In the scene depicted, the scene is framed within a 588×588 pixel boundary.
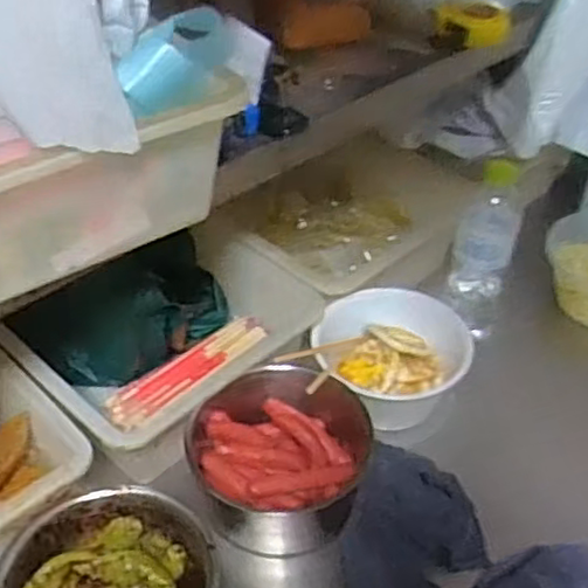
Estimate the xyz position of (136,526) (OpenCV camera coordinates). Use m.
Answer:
(-0.146, 0.215, 0.709)

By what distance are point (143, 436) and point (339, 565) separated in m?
0.22

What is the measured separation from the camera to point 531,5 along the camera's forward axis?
102.5 cm

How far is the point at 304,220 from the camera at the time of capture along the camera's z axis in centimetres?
110.1

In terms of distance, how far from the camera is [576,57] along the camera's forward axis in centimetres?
96.7

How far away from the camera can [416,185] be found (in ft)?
3.54

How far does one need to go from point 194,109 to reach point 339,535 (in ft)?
1.39

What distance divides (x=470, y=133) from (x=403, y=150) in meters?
0.09

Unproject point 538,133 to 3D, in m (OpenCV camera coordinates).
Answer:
(0.304, -0.198, 0.993)

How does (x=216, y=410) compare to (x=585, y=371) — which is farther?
(x=585, y=371)

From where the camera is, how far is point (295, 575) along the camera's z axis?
0.73 meters

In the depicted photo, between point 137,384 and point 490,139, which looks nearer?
point 137,384

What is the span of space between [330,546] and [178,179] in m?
0.38

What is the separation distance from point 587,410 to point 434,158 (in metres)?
0.39

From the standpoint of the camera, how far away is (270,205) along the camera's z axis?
1.11m

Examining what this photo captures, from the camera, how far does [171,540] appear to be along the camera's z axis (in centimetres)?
70.4

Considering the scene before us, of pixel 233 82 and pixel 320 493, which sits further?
pixel 320 493

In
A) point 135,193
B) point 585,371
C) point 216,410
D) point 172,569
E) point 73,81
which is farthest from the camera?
point 585,371

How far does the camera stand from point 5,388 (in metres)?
0.78

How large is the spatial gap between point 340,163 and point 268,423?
444mm

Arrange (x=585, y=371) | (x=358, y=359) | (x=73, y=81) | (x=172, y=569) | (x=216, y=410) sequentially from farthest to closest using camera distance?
(x=585, y=371) → (x=358, y=359) → (x=216, y=410) → (x=172, y=569) → (x=73, y=81)

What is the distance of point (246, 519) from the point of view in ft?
2.40

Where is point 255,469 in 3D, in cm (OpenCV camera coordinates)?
(-3.8, 17.2, 75.5)
